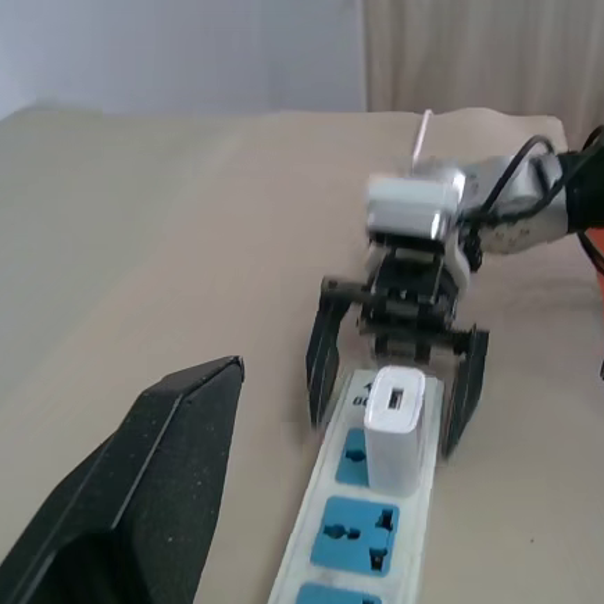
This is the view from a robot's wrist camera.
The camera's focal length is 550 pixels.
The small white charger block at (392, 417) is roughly 0.025 meters across.
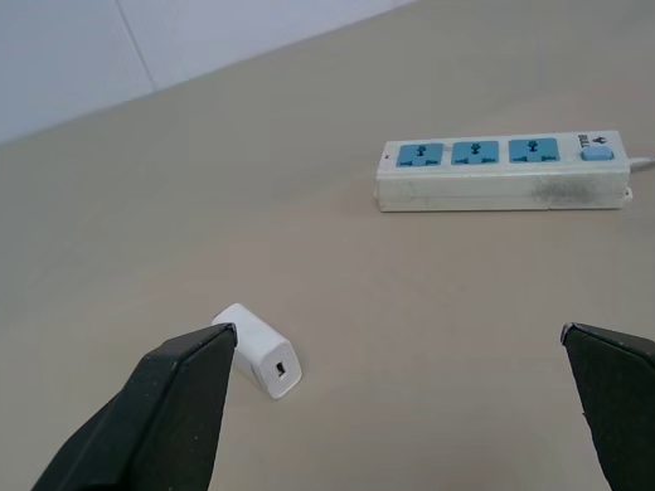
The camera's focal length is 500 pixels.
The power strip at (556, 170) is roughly 0.057 meters across.
